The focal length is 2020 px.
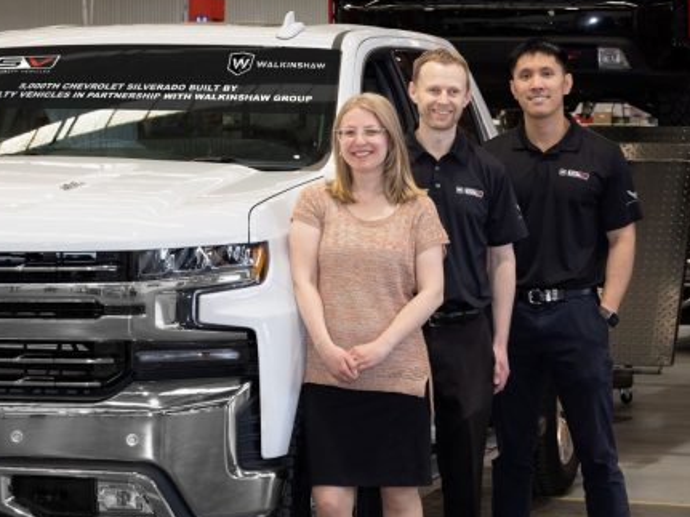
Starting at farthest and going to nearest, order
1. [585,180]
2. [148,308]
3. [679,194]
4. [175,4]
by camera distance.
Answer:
[175,4] → [679,194] → [585,180] → [148,308]

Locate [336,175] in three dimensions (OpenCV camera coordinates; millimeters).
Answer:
(-22, -227, 5504)

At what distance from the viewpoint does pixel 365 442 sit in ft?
17.9

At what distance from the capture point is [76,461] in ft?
17.2

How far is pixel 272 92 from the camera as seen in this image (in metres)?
6.58

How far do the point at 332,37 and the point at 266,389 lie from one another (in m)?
1.80

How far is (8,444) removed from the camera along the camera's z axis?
5.28m

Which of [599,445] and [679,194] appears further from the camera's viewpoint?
[679,194]

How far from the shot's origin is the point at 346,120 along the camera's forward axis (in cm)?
546

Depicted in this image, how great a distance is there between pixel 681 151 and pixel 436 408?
514 cm

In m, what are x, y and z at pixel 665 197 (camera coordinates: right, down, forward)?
(1.67, -0.32, 10.59)

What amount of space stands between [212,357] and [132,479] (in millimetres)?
384

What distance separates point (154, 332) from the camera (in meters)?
5.29

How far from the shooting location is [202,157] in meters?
6.34

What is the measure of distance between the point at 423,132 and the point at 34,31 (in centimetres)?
208

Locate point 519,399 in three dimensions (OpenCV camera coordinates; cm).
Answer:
(54, 44, 633)

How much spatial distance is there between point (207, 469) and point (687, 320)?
9197 millimetres

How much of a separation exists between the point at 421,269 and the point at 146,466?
0.91m

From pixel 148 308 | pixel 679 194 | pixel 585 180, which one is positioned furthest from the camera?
pixel 679 194

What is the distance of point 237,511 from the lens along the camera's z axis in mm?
5317

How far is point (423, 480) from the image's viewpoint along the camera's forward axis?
5.54m

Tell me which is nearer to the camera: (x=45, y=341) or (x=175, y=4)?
(x=45, y=341)
